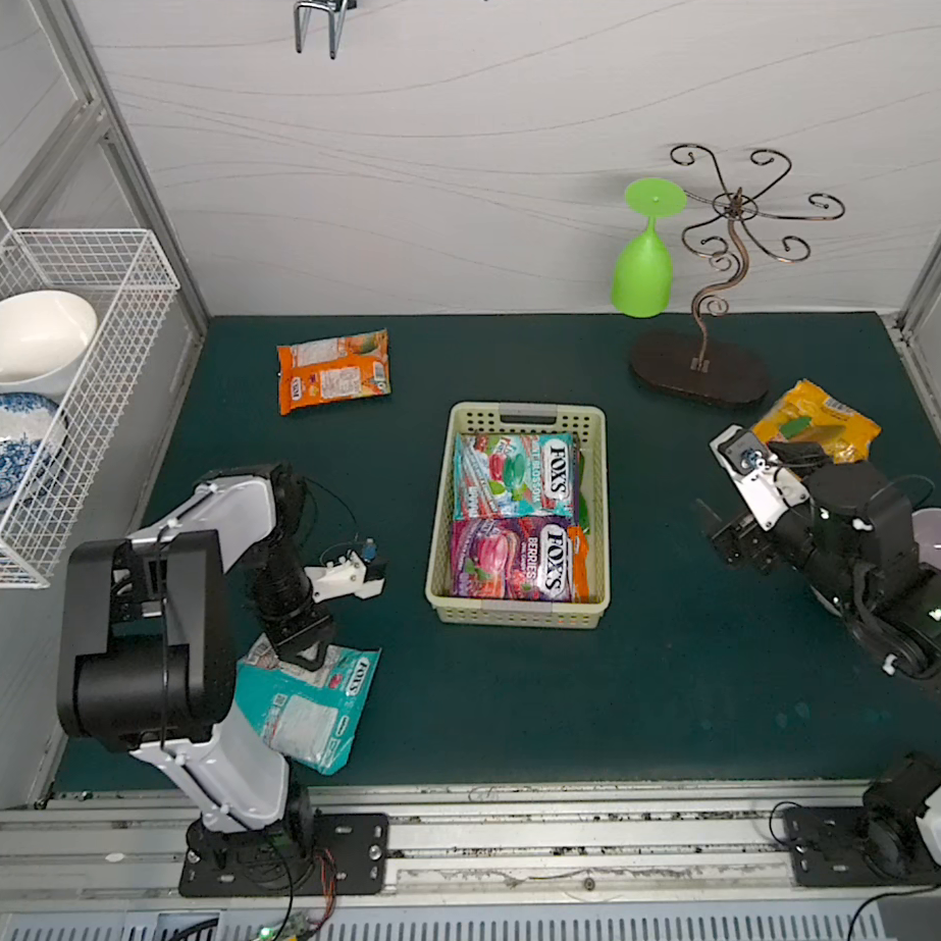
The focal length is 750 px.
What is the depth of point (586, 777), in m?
0.800
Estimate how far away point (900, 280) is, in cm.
123.2
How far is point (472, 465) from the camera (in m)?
0.982
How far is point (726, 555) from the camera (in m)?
0.711
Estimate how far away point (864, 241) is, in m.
1.166
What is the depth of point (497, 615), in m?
0.886
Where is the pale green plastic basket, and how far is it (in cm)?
(520, 513), 93.9 cm
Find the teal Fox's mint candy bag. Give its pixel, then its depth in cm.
(499, 475), 96.8 cm
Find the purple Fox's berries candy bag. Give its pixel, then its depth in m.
(518, 558), 0.906 m
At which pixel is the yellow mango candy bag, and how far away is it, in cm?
(804, 414), 106.5 cm
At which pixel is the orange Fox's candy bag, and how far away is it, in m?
(316, 370), 1.151 m
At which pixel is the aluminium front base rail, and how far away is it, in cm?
(676, 852), 76.5 cm
